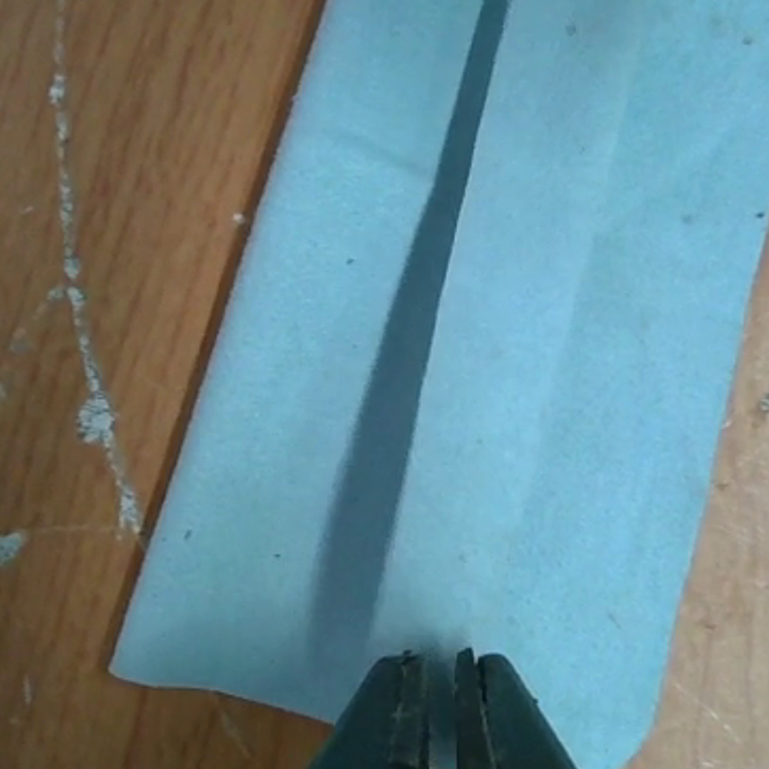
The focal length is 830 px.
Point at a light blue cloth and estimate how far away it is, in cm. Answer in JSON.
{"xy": [534, 538], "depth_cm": 11.3}
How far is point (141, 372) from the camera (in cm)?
11.3
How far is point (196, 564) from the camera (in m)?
0.11
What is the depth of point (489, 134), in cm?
11.6
